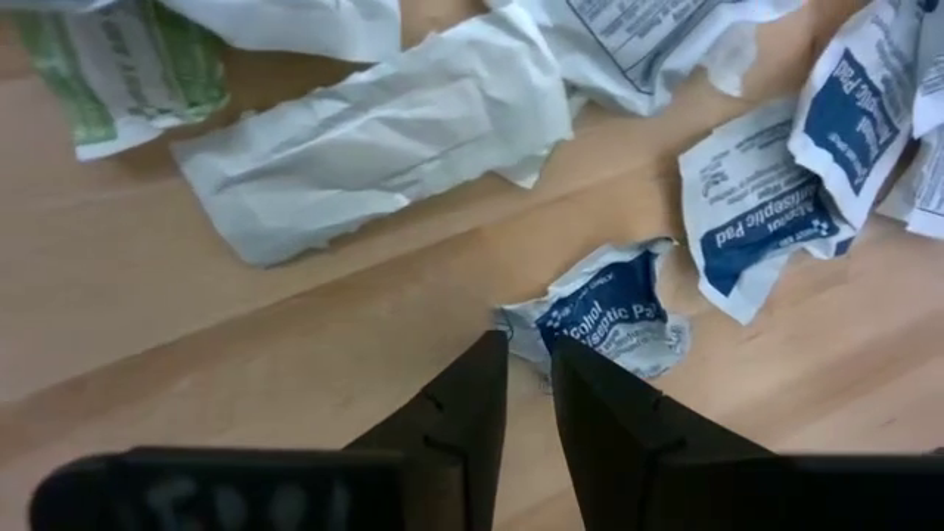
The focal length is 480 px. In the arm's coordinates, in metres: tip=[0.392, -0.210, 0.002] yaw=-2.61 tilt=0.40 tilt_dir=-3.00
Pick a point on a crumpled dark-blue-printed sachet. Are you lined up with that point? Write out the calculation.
Crumpled dark-blue-printed sachet: at (604, 307)
Where the gripper would land: (520, 353)
Gap right in the image ≈ 0.017 m
Gap up in the image ≈ 0.012 m
Image right, in the arm's axes = (cos(yaw), sin(yaw)) = (cos(-2.61), sin(-2.61)) = (-0.862, -0.507)
Image up, in the arm's axes = (-sin(yaw), cos(yaw)) = (0.507, -0.862)
Move = gap right × image right + gap up × image up = 0.017 × (-0.862, -0.507) + 0.012 × (0.507, -0.862) = (-0.009, -0.019) m
Target = tip + move = (0.392, -0.210) + (-0.009, -0.019) = (0.383, -0.229) m
Length of the move = √((-0.009)² + (-0.019)²) = 0.021 m
Lined up (within 0.02 m)? 0.021 ≥ 0.02, so no
